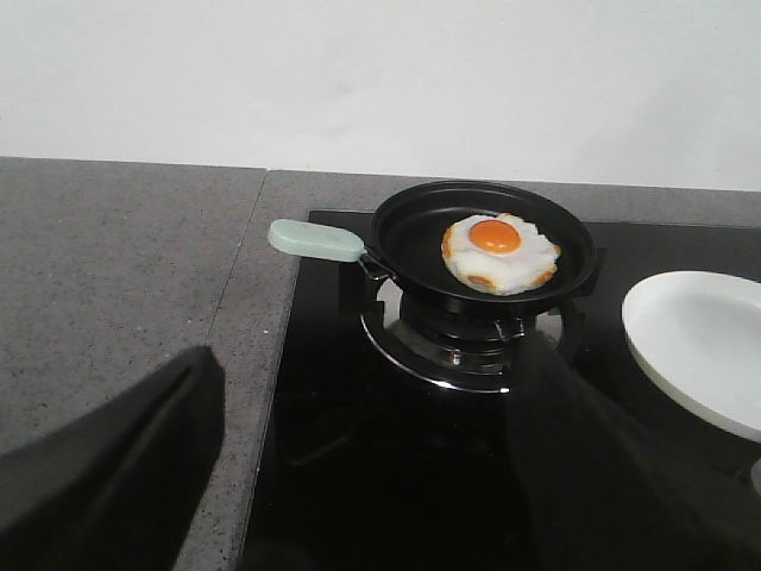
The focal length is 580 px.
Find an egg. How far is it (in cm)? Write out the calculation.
Position in the image: (497, 255)
Edge pixels: (442, 254), (559, 254)
Size in the image = 559 - 442 = 117 px
Actual size ≈ 8.9 cm
Depth = focal length * actual size / size in the image = 580 * 8.9 / 117 = 44.1 cm
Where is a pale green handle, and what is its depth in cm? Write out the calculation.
Position in the image: (300, 238)
Edge pixels: (268, 233), (365, 249)
Size in the image = sqrt((365 - 268)^2 + (249 - 233)^2) = 98 px
Actual size ≈ 6.5 cm
Depth = focal length * actual size / size in the image = 580 * 6.5 / 98 = 38.5 cm
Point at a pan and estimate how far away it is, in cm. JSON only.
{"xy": [410, 223], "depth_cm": 48.0}
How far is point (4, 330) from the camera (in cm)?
45.3
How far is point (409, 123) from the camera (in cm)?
67.8
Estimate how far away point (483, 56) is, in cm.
63.4
